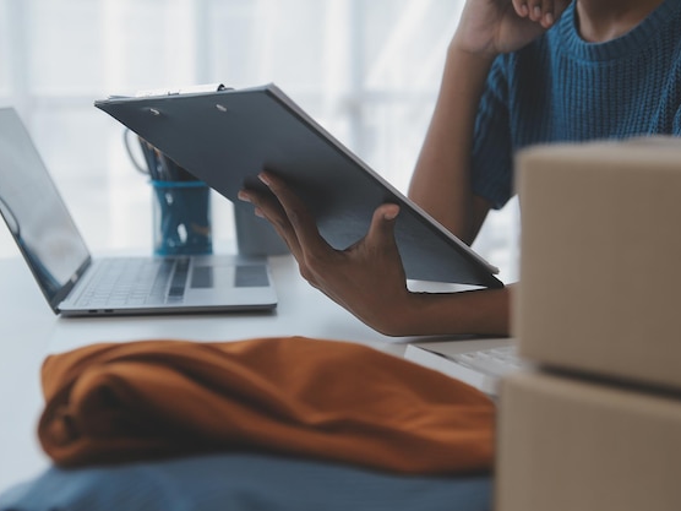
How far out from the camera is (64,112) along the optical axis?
104 inches

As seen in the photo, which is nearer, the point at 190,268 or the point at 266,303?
the point at 266,303

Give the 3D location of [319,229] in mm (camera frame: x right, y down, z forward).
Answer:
(-23, -28, 1026)

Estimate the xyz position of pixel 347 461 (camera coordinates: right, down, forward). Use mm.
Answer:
(4, 107, 499)

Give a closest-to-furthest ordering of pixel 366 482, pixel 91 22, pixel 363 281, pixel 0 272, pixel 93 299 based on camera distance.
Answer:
pixel 366 482 < pixel 363 281 < pixel 93 299 < pixel 0 272 < pixel 91 22

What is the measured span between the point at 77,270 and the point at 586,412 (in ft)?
3.10

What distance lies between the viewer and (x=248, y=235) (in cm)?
138

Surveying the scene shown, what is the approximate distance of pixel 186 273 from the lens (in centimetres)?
123

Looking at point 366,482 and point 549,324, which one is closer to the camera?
point 549,324

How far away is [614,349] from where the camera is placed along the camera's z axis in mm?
382

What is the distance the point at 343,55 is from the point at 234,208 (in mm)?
1644

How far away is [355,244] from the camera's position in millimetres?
905

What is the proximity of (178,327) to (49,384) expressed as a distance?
43 centimetres

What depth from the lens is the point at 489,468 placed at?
0.50 m

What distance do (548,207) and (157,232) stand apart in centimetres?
104

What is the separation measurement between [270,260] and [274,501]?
3.03ft

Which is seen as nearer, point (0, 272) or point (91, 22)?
point (0, 272)

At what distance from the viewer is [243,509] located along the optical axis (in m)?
0.45

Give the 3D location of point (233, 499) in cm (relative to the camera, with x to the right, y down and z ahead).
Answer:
(-5, 11, 45)

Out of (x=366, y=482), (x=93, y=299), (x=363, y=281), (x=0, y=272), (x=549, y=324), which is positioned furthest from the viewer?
(x=0, y=272)

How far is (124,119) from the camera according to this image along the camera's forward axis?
1.03m

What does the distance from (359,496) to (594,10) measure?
1013 mm

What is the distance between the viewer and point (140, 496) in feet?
1.53
